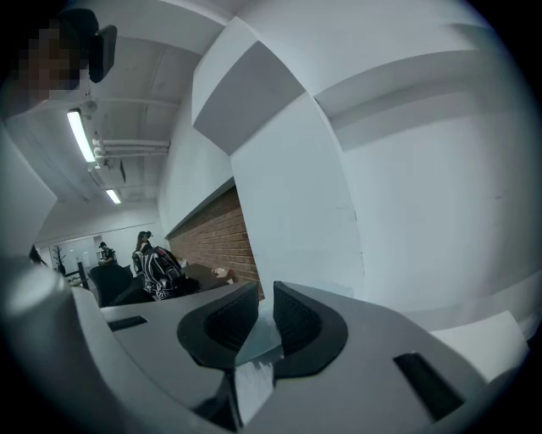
Input: please estimate depth for the surface at (360, 141)
Use centimetres.
Output: About 35.8 cm
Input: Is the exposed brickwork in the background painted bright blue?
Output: No, the exposed brickwork is brown rather than bright blue.
Input: Could you figure out which of the surface at (179, 250) and the brick wall at pixel (215, 228) is farther away?
Output: The surface at (179, 250)
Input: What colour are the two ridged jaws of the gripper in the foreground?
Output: The two ridged jaws of the gripper are black.
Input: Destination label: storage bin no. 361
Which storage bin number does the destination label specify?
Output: The destination label specifies storage bin no. 361.
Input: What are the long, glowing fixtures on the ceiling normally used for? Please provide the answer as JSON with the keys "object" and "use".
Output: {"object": "ceiling light", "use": "illuminating the room"}
Input: is the surface at (313, 213) behind the surface at (212, 158) depth-wise
Output: Nope
